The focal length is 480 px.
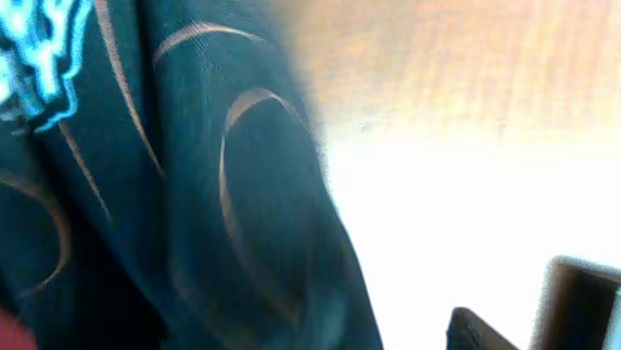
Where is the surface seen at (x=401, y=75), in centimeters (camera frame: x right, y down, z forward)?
(2.5, -2.7, 13.2)

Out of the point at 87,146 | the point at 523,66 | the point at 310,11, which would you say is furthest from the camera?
the point at 523,66

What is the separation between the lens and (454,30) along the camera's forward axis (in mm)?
136

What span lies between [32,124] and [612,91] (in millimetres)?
167

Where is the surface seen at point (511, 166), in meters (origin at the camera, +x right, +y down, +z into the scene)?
(0.061, -0.003, 0.146)

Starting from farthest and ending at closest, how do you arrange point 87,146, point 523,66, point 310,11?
point 523,66
point 310,11
point 87,146

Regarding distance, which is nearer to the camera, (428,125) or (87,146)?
(87,146)

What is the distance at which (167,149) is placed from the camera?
10.2cm

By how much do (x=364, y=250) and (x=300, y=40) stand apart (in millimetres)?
59

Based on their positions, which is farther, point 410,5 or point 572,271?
point 572,271

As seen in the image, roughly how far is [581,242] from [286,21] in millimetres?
119

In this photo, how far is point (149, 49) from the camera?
103mm

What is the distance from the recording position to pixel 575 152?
153 millimetres

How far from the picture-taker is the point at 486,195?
5.65 inches

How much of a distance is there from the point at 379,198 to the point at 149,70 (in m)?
0.067

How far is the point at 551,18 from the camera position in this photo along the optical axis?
0.145m

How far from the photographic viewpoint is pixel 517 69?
0.143 metres

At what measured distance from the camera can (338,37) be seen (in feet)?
0.412

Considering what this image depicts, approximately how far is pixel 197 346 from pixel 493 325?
0.097m

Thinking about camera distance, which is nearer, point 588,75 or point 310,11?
point 310,11

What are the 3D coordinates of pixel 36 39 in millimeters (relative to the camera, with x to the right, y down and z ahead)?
(-55, -27, 98)

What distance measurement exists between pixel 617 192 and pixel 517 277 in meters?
0.048

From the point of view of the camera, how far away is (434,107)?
0.445 feet
